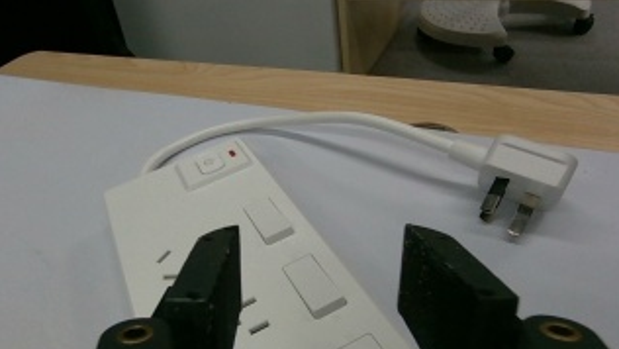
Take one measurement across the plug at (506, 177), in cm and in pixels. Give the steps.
Actual size ≈ 3.7 cm
Edge pixels: (480, 164), (555, 202)
Size in pixels = √((555 − 480)² + (202 − 164)²) = 84 px
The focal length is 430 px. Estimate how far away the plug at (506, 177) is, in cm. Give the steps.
Depth = focal length × actual size / size in pixels = 430 × 3.7 / 84 = 18.9 cm
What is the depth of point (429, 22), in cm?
156.7
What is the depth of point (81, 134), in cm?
34.0
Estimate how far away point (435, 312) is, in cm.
8.6
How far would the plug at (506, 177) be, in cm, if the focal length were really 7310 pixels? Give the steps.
Depth = focal length × actual size / size in pixels = 7310 × 3.7 / 84 = 322.0 cm
